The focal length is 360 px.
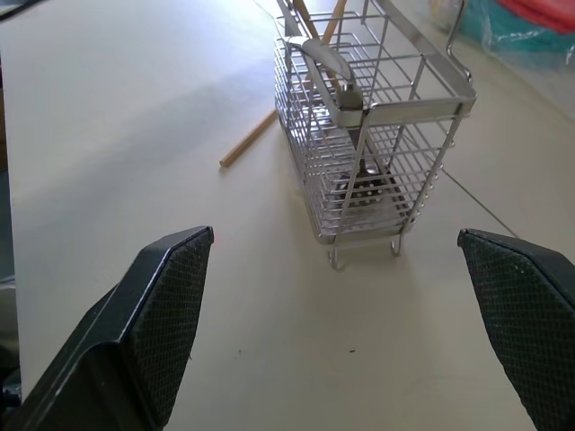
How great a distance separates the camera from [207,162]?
0.366 m

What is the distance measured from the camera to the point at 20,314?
10.63 inches

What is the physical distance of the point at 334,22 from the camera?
1.040 ft

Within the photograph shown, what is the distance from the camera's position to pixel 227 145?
382 mm

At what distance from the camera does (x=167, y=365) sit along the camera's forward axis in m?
0.068

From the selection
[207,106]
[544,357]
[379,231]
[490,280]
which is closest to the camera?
[544,357]

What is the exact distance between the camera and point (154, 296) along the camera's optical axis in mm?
64

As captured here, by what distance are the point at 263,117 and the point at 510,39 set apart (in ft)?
1.128

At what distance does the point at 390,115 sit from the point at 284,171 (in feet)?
0.595

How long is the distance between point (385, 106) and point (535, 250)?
12.2cm

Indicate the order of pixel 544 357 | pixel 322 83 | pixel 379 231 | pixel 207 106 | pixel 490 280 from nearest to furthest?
1. pixel 544 357
2. pixel 490 280
3. pixel 322 83
4. pixel 379 231
5. pixel 207 106

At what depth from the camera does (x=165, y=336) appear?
68mm

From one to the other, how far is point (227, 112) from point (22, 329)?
28.9 cm

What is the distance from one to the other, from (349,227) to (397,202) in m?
0.044

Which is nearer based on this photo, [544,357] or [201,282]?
[544,357]

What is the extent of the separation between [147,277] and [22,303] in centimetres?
28.0

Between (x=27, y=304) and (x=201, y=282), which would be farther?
(x=27, y=304)

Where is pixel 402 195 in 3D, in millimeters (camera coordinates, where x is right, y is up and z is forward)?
(92, 15, 275)

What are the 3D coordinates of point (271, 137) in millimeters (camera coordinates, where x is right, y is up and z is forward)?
(-13, 85, 390)

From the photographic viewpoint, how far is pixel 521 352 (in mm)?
73

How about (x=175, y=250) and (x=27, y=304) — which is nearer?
(x=175, y=250)

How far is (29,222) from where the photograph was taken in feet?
1.047

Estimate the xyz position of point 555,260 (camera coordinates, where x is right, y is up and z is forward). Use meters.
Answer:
(0.055, -0.009, 0.071)
